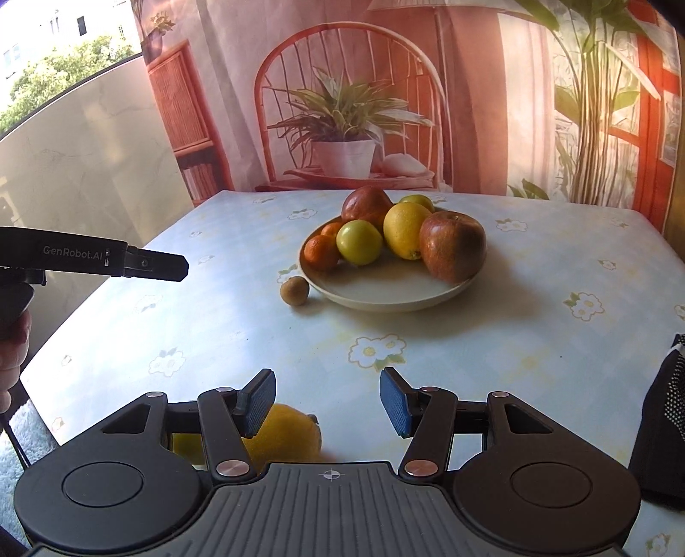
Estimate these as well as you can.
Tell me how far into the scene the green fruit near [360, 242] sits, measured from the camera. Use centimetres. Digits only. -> 30.9
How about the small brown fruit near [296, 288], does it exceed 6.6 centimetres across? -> no
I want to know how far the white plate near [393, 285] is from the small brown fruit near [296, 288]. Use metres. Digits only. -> 0.093
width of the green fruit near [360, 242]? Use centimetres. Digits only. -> 4.8
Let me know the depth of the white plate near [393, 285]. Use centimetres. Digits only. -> 30.2
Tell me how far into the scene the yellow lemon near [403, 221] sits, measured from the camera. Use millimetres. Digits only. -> 297
